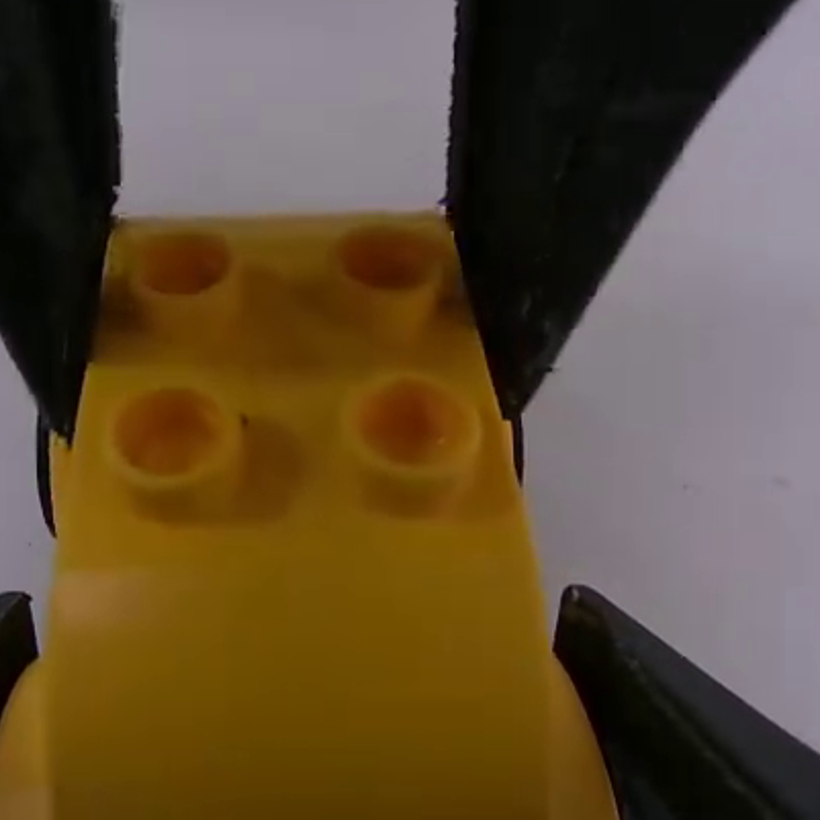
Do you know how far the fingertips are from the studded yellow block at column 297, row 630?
approx 4.2 centimetres
